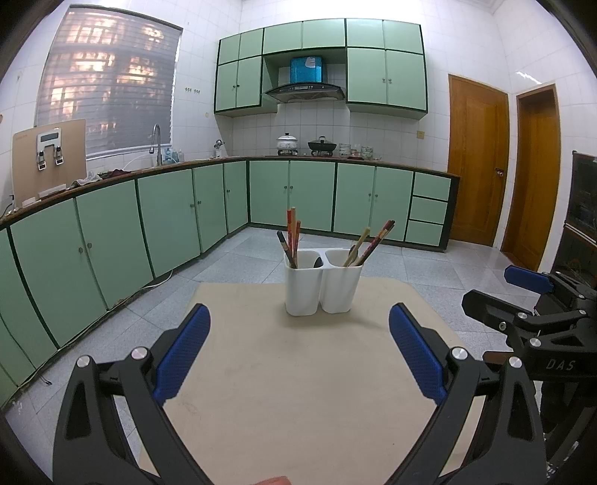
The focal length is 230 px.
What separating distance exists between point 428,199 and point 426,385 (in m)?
2.170

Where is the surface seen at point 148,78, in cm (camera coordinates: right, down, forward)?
(-135.1, -147.9, 128.3)

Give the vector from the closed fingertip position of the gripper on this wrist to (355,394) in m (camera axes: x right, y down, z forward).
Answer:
(0.084, 0.193, 0.155)

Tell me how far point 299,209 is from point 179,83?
188.0 cm

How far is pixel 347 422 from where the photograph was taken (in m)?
0.241

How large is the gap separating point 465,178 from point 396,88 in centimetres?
131.3

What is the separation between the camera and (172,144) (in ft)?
6.045

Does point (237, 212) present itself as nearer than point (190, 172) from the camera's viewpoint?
No

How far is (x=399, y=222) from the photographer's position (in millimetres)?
2032

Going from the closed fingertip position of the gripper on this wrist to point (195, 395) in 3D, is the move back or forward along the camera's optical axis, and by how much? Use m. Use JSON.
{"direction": "forward", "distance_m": 0.136}

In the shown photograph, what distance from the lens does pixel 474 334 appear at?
3.165ft

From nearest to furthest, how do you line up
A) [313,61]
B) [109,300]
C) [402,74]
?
1. [109,300]
2. [402,74]
3. [313,61]

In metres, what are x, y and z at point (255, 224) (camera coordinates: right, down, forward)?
(-0.508, -0.232, 2.547)

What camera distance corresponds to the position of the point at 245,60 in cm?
192.4

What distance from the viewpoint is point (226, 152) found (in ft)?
8.804

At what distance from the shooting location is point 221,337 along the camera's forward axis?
39.2cm

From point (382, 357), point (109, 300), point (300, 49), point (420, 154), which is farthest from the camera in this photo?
point (420, 154)

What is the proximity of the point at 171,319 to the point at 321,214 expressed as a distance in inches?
65.63

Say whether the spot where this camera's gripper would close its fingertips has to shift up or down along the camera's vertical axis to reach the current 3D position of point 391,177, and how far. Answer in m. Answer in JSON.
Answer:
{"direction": "up", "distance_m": 0.649}

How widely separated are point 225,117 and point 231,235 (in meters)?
1.583

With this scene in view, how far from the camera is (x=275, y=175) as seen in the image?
7.427ft

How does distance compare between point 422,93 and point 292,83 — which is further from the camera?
point 292,83

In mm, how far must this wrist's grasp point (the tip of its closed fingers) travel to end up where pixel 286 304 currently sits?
348

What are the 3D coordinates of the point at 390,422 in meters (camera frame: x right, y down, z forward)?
(0.127, 0.251, 0.232)

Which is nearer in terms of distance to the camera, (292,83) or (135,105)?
(135,105)

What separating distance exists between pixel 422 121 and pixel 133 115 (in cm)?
288.5

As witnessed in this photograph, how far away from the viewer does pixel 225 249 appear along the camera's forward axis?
6.529ft
